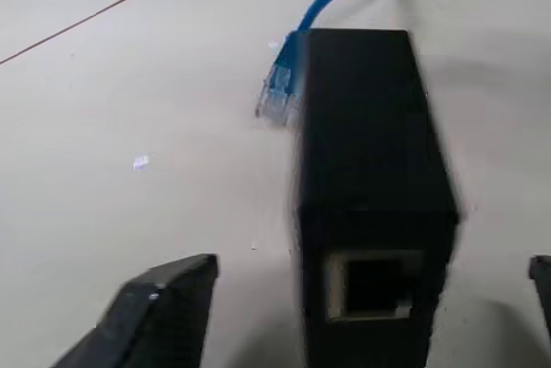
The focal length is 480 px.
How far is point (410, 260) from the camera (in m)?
0.063
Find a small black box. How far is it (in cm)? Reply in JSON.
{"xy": [366, 182], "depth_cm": 6.3}
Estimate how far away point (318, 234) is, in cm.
6.1
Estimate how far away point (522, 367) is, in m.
0.092
